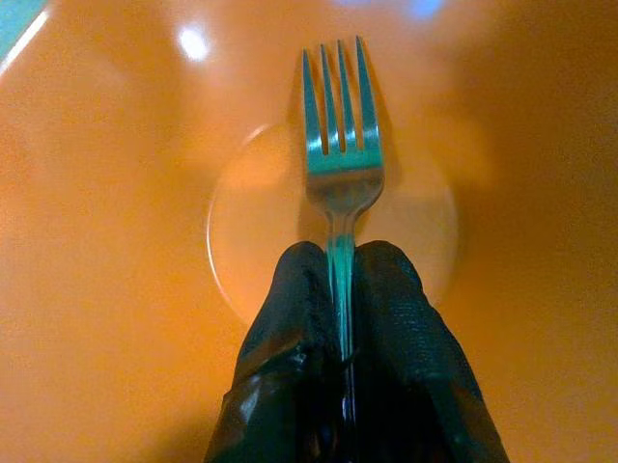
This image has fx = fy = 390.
distance camera to the point at [311, 183]: 12.9 cm
depth at the point at [62, 188]: 12.3 cm
the point at [311, 183] → the point at [157, 213] length: 5.5 cm
3D dist the point at [367, 50] to the point at [267, 51]: 3.2 cm
the point at [267, 51] z-depth: 12.7 cm
